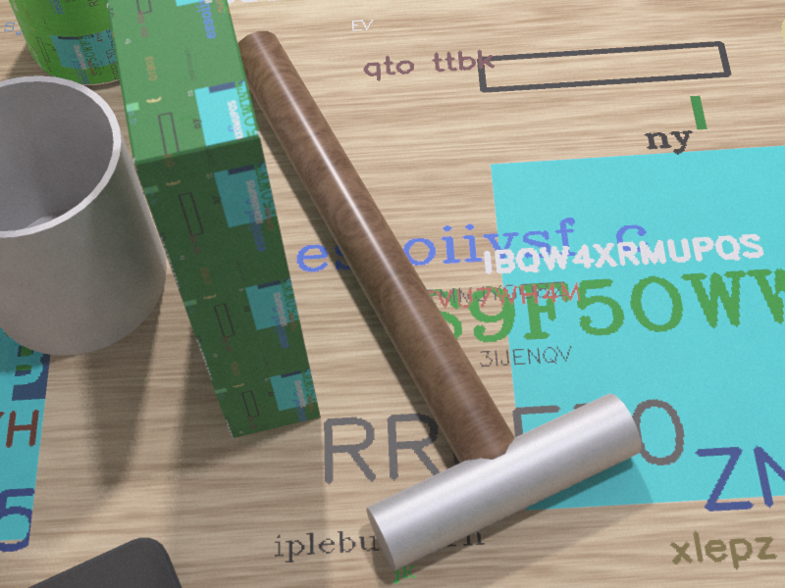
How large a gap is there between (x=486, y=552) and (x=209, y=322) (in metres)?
0.147

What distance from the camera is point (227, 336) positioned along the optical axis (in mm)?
477

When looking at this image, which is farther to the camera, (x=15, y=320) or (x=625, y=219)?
(x=625, y=219)

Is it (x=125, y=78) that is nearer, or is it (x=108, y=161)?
(x=125, y=78)

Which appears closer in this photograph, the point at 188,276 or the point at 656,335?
the point at 188,276

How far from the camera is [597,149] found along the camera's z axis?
2.027ft

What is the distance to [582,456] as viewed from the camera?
50.8 centimetres

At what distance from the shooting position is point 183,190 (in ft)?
1.314

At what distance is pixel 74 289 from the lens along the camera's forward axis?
1.743 ft

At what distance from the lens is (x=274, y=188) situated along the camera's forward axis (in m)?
0.615

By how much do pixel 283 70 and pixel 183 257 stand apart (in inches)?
8.47

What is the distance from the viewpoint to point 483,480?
50.1cm

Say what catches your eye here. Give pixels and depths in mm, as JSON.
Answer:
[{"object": "hammer", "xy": [429, 350], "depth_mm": 535}]

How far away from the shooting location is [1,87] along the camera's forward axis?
0.535 m

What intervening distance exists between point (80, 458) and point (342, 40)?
10.07 inches

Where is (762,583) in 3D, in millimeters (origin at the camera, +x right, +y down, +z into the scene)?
(144, 113, 501)

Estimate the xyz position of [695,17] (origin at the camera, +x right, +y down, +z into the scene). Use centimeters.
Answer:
(15.5, -14.2, 66.0)

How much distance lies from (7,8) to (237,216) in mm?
336
